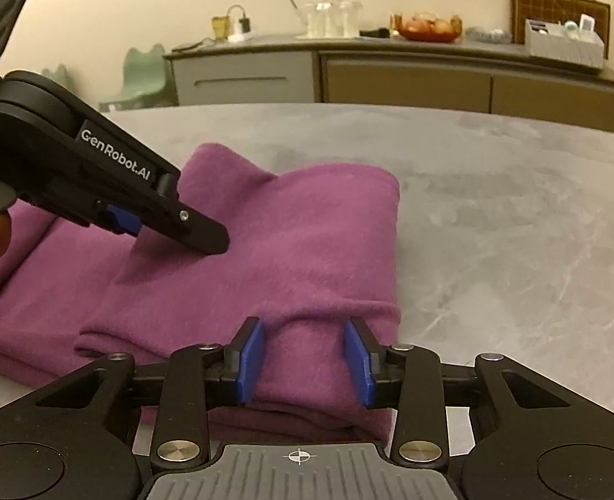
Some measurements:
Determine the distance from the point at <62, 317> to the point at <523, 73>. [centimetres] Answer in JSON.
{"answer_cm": 139.2}
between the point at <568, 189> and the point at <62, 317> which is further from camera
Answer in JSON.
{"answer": "point at <568, 189>"}
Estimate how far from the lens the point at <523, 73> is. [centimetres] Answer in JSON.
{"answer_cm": 112.4}
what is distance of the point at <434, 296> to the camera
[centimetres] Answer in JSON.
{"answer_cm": 22.6}
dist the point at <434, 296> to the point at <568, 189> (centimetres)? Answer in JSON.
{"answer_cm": 20.4}
